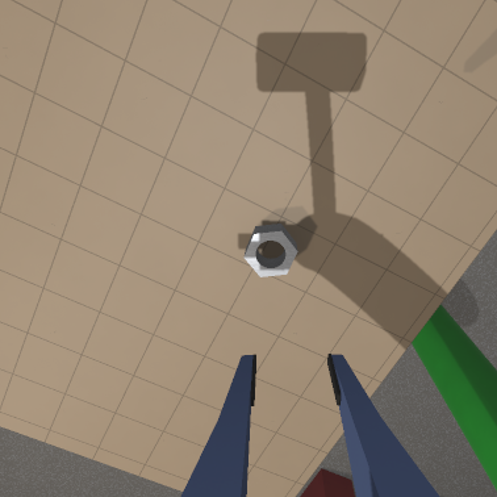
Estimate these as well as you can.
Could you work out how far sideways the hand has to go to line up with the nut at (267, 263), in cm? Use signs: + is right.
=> -1.2
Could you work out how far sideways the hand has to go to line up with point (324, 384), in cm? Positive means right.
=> +4.4
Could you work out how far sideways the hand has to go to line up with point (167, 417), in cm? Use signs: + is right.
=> -11.6
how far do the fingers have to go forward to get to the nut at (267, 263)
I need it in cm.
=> 14.9
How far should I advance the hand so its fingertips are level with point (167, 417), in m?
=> 0.164
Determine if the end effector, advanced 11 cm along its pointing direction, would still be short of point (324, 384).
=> Yes
